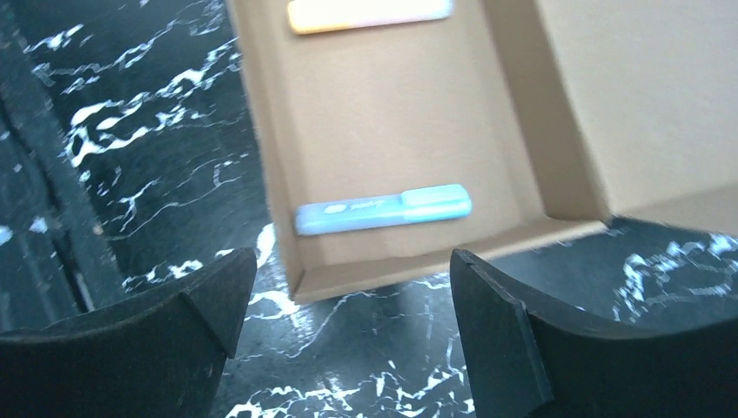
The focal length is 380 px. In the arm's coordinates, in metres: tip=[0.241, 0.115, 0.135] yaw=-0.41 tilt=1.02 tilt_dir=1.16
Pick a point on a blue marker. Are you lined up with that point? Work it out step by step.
Blue marker: pixel (439, 202)
Where the gripper would land if it went straight down: (356, 262)
Error right in the image: about 0.056 m
Error up in the image: about 0.040 m
Image right, in the arm's axes = (cos(yaw), sin(yaw)) = (cos(-0.41), sin(-0.41)) = (0.917, -0.399)
Image up, in the arm's axes = (-sin(yaw), cos(yaw)) = (0.399, 0.917)
Move = error right * image right + error up * image up = 0.056 * (0.917, -0.399) + 0.040 * (0.399, 0.917) = (0.067, 0.014) m
Target = tip + move = (0.241, 0.115) + (0.067, 0.014) = (0.308, 0.129) m
Distance to move = sqrt(0.067^2 + 0.014^2) = 0.068 m
Lined up (within 0.02 m)? 0.068 >= 0.02, so no
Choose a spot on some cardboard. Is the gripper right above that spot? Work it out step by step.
Cardboard: pixel (554, 104)
Where the gripper would land if it went straight down: (356, 262)
Error right in the image: about 0.125 m
Error up in the image: about 0.097 m
Image right, in the arm's axes = (cos(yaw), sin(yaw)) = (cos(-0.41), sin(-0.41)) = (0.917, -0.399)
Image up, in the arm's axes = (-sin(yaw), cos(yaw)) = (0.399, 0.917)
Move = error right * image right + error up * image up = 0.125 * (0.917, -0.399) + 0.097 * (0.399, 0.917) = (0.153, 0.039) m
Target = tip + move = (0.241, 0.115) + (0.153, 0.039) = (0.394, 0.154) m
Distance to move = sqrt(0.153^2 + 0.039^2) = 0.158 m
Lined up (within 0.02 m)? 0.158 >= 0.02, so no
